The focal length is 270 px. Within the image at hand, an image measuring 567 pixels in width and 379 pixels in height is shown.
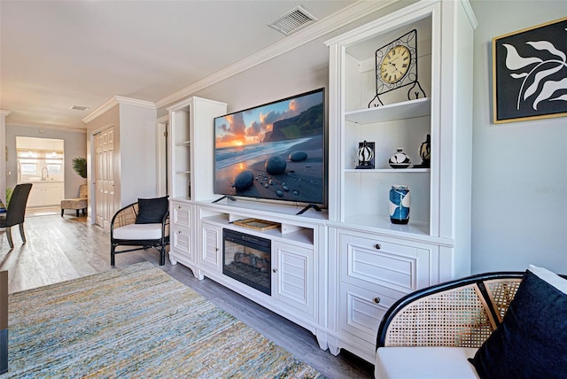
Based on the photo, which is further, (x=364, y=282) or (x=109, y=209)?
(x=109, y=209)

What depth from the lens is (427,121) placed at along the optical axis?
1778 mm

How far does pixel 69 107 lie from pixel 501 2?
6776 mm

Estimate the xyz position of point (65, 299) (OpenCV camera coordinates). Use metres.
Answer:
(-1.94, 0.98, 2.42)

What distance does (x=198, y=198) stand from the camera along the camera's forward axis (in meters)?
3.11

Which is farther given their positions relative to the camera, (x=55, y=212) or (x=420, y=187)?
(x=55, y=212)

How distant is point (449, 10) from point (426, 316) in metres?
1.45

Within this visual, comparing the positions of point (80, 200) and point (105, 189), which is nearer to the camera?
point (105, 189)

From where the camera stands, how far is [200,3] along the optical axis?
2.07 meters

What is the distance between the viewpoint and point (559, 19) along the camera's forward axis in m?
1.37

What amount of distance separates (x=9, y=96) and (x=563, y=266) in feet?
23.6

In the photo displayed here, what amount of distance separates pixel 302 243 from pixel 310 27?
185 centimetres

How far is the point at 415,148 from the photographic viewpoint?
1832 millimetres

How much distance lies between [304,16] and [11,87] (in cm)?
475

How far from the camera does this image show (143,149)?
5004 mm

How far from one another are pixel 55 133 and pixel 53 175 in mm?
2580

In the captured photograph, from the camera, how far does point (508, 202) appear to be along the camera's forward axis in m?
1.52

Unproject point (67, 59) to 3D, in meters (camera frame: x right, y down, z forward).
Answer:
(-2.48, -1.49, 3.13)

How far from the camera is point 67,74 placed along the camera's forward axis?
11.9 ft

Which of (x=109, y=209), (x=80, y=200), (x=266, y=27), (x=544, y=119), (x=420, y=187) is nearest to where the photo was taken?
(x=544, y=119)

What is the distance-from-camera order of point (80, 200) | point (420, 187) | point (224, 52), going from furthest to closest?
point (80, 200), point (224, 52), point (420, 187)

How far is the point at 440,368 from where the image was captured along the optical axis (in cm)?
100

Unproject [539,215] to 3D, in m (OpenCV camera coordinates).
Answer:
(1.35, 0.14, 1.43)
